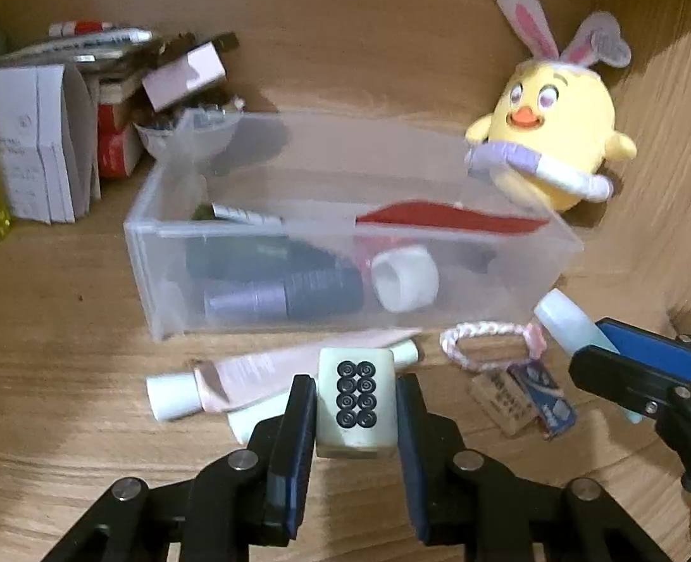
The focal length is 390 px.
Tell me how much more distant point x=464, y=215 is than point x=95, y=466. Answer in millimeters. Digits only. -> 116
Tell me how much more distant point x=386, y=168 is than point x=297, y=488. Answer in millimeters. Digits only. -> 254
Tell me how much more distant point x=406, y=269 is than point x=138, y=239. Answer in millimeters. Digits only. -> 49
Report the depth value at point x=515, y=334. Answer in millimeters. Digits only. -> 250
